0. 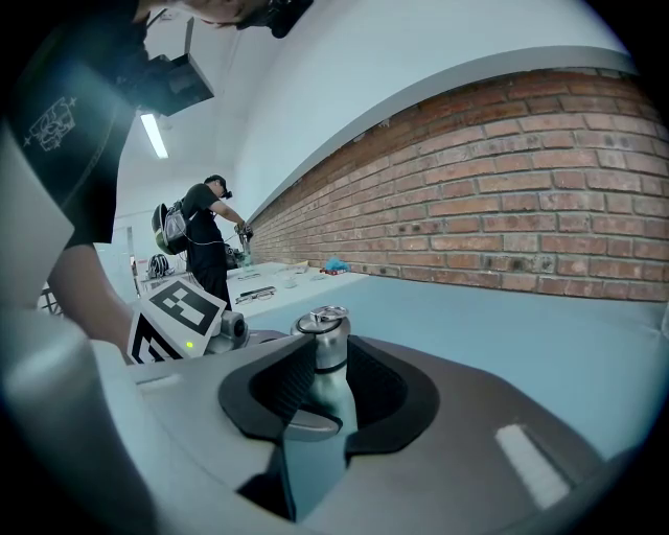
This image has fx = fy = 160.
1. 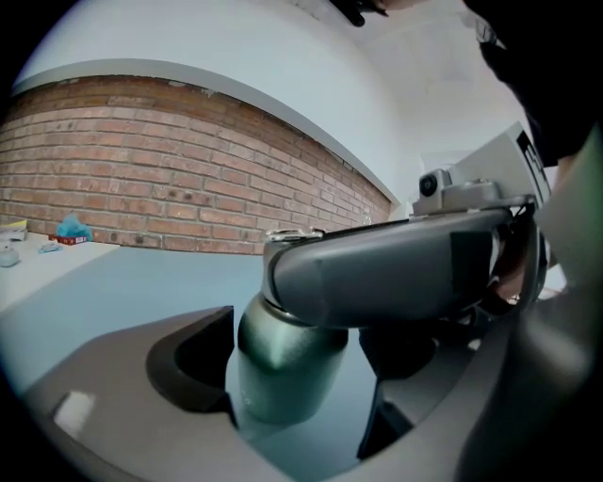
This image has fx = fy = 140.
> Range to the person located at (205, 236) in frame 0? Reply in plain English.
Approximately 37.3 inches.
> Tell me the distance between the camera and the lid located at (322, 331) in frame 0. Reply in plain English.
4.6 inches or so.
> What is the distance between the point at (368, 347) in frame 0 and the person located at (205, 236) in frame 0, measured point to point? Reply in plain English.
approx 51.5 inches
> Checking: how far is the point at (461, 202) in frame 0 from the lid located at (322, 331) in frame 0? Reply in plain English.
Around 21.9 inches.
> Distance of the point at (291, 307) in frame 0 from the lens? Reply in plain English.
It's about 19.0 inches away.
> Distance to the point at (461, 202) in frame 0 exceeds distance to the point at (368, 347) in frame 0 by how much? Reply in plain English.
About 12.3 inches further away.
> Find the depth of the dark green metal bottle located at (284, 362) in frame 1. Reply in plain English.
Somewhere near 3.0 inches.
